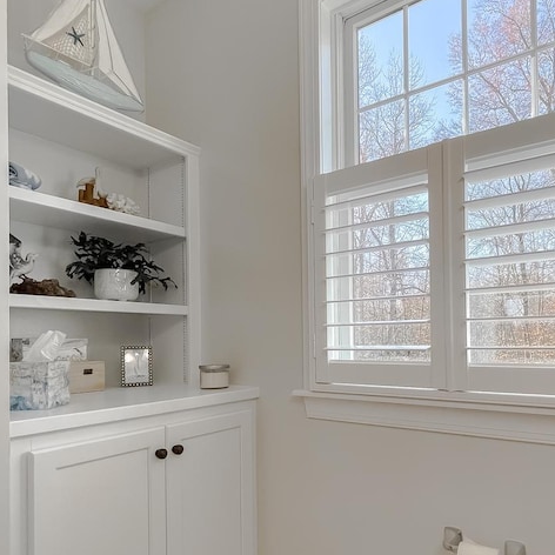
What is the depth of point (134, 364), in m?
1.821
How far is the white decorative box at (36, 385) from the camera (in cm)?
123.3
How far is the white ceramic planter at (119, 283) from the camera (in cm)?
171.1
